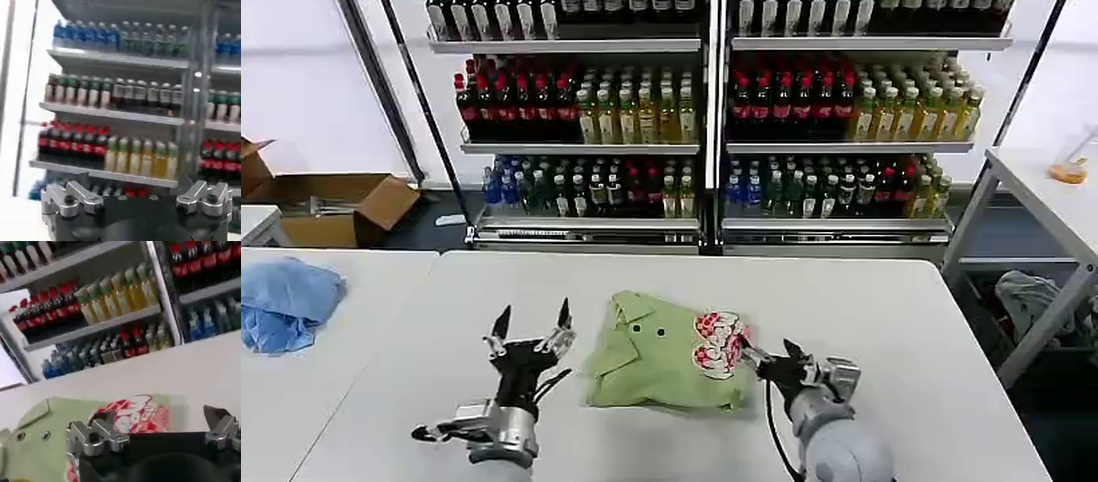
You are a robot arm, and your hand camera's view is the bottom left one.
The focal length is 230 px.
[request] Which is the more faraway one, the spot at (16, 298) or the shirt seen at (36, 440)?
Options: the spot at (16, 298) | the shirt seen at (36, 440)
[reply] the spot at (16, 298)
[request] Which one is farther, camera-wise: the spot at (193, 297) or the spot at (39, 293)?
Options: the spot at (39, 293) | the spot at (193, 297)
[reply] the spot at (39, 293)
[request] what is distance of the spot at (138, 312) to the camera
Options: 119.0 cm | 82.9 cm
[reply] 119.0 cm
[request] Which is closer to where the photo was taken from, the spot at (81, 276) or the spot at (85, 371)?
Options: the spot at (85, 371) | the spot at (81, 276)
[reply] the spot at (85, 371)
